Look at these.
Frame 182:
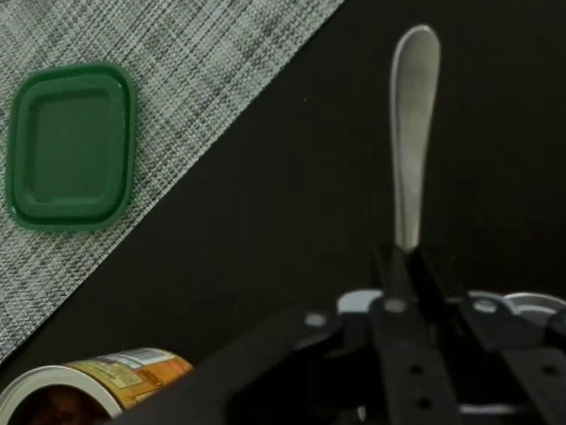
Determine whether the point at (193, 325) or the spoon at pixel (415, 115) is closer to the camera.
spoon at pixel (415, 115)
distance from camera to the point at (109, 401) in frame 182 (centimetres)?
21.3
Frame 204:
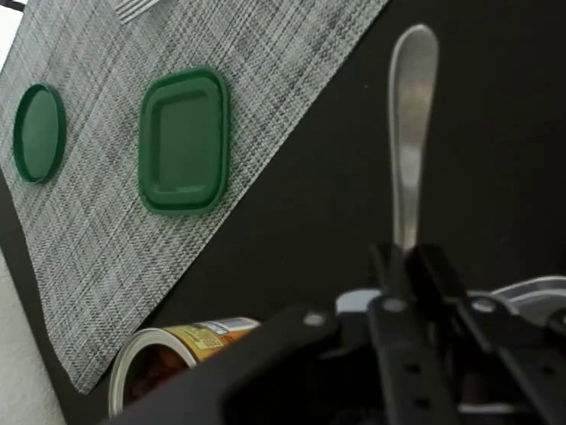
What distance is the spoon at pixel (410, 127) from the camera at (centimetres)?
17.0
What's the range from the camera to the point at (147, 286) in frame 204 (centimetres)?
39.4
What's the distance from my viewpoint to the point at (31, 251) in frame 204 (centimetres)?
52.6
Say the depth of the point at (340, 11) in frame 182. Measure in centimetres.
26.1
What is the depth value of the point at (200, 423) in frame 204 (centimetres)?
9.0
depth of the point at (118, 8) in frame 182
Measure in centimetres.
31.7
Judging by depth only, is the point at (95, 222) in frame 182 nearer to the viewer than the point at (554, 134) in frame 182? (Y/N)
N.
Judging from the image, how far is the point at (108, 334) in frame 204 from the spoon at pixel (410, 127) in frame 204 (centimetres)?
32.9
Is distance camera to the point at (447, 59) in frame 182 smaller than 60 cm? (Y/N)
Y.
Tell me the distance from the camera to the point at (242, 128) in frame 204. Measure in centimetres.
33.3
